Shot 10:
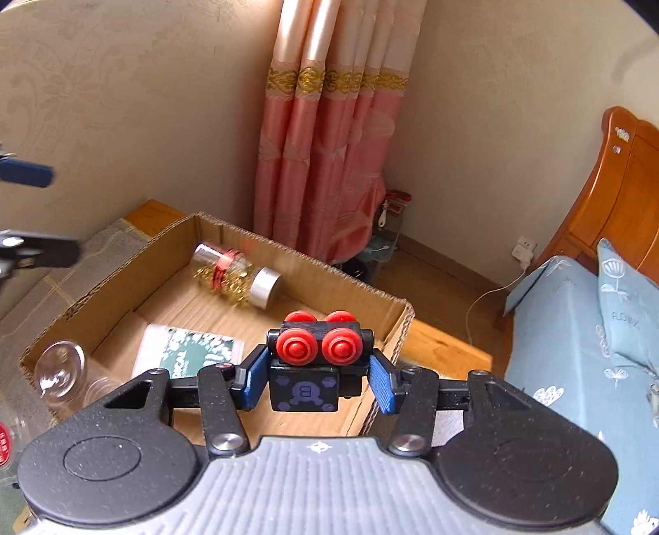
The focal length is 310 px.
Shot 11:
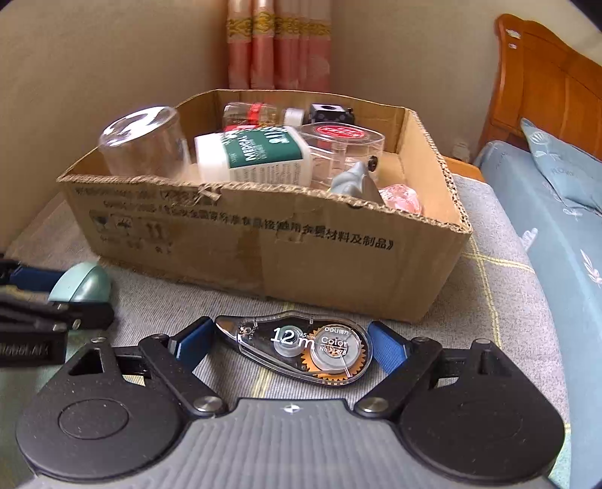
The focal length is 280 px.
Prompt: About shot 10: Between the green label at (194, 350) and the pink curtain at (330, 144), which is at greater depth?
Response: The pink curtain

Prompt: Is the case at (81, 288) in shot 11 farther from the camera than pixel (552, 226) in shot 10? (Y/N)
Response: N

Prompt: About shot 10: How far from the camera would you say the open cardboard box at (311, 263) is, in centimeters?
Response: 28.8 cm

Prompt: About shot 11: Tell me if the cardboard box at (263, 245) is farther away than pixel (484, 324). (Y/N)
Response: N

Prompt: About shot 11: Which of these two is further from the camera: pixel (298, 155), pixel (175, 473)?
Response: Pixel (298, 155)

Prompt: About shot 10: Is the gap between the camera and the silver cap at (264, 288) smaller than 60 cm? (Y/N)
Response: Y

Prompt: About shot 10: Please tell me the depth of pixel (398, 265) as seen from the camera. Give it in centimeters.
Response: 125.6 cm

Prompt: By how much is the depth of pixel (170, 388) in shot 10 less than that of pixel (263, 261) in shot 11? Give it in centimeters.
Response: 6.0 cm

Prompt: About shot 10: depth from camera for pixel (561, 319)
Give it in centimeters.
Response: 64.0 cm

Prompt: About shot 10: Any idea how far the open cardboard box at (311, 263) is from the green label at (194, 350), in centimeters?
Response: 13.4 cm

